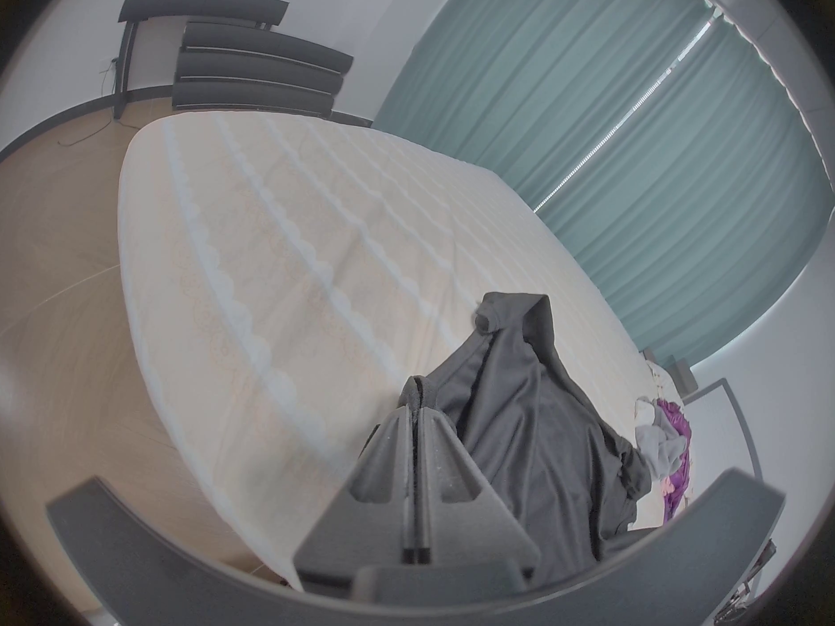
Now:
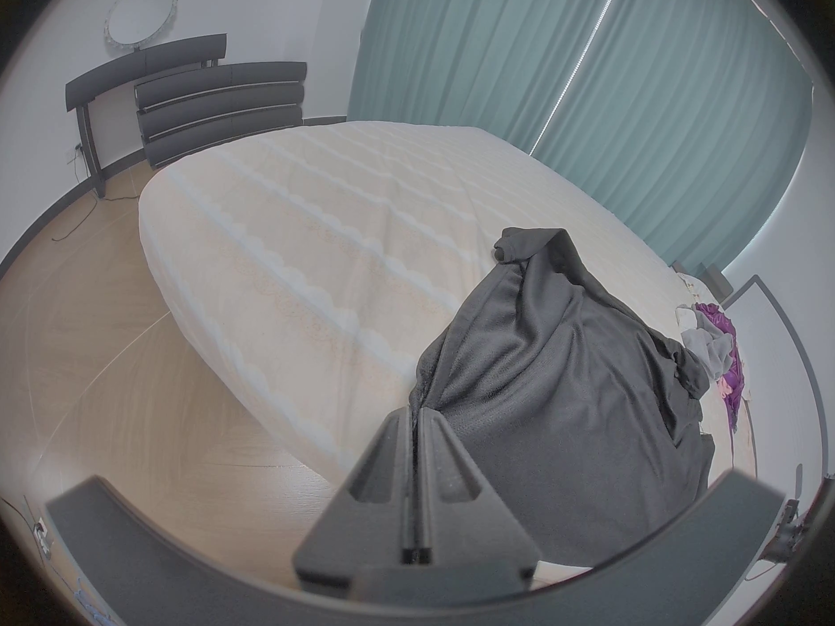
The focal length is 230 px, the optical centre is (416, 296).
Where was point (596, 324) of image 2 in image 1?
[548, 412]
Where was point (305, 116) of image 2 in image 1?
[335, 108]
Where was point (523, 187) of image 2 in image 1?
[516, 244]
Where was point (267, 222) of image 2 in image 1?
[224, 212]
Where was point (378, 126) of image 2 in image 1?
[393, 141]
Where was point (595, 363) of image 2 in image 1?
[533, 458]
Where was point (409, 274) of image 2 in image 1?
[351, 316]
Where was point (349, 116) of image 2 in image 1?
[374, 122]
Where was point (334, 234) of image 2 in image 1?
[286, 246]
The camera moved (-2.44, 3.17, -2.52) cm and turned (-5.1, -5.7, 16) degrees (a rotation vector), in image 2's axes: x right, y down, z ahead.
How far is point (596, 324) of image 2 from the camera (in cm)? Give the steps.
Same point in image 1: (548, 412)
Lens distortion: too large to triangulate
Depth by eye ≈ 25.4 cm
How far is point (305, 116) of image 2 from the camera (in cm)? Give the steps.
Same point in image 1: (335, 108)
Lens distortion: too large to triangulate
Depth by eye ≈ 149.2 cm
